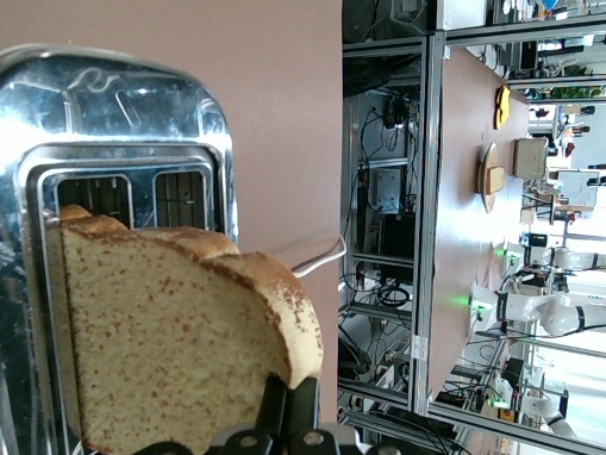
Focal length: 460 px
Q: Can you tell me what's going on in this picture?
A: A dark gripper is holding a slice of bread at a shiny metal toaster on a brown table, with a workshop full of robot arms and equipment behind it.
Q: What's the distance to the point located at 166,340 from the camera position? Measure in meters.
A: 0.184m.
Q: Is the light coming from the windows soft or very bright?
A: Very bright, nearly washed out
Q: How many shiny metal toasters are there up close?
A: Just one
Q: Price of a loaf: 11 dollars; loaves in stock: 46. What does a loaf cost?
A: A loaf costs 11 dollars.
